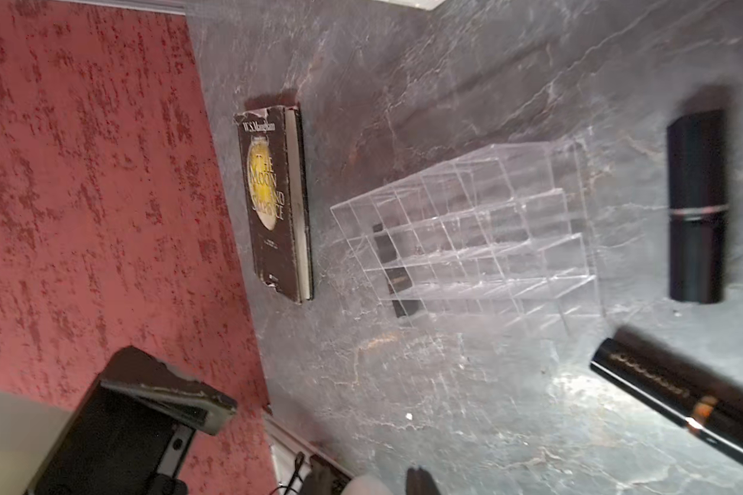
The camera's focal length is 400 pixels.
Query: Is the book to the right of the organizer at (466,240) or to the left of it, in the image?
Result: left
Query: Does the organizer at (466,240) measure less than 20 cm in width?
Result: Yes
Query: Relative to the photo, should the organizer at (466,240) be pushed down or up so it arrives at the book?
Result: up
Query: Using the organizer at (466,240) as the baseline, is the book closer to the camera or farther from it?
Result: farther
